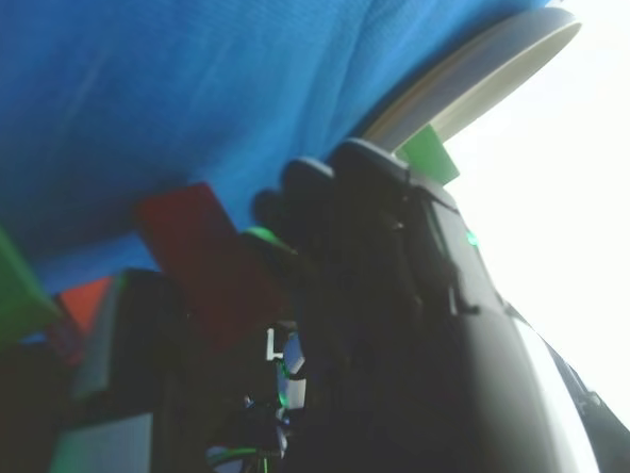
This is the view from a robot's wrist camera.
**Find the distance between the spot at (x=601, y=180) and the camera.**
About 36.7 cm.

**If I'm looking through this camera, how far away is the spot at (x=583, y=88)?**
About 33.2 cm.

**Which one's further back, the spot at (x=546, y=206) or the spot at (x=617, y=217)?**
The spot at (x=546, y=206).

**Please tell me the depth of the spot at (x=613, y=207) as seen from the camera.**
About 37.3 cm.

**Report the point-to-point distance between the spot at (x=613, y=207) and the spot at (x=617, y=217).**
About 1.5 cm.

**From where this photo was taken, how far away is the spot at (x=484, y=174)?**
About 48.5 cm.

